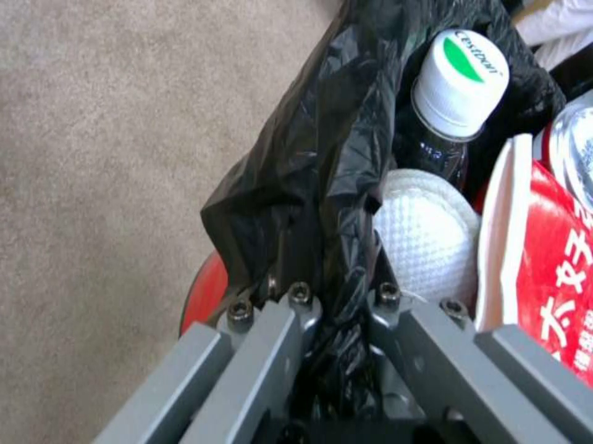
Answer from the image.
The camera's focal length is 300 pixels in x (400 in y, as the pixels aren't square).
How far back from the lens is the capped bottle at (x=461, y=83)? The z-distance from the camera to the capped bottle at (x=461, y=83) is 104 millimetres.
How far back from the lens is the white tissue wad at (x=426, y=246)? The z-distance from the camera to the white tissue wad at (x=426, y=246) is 119 millimetres.
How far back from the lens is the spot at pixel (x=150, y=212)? The z-distance from the camera to the spot at pixel (x=150, y=212) is 493 millimetres.
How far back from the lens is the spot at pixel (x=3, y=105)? The z-distance from the camera to the spot at pixel (x=3, y=105) is 413 millimetres.
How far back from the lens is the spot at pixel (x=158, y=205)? The z-distance from the camera to the spot at pixel (x=158, y=205) is 504 millimetres.
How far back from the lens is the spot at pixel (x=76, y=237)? The z-distance from the camera to the spot at pixel (x=76, y=237) is 423 millimetres.
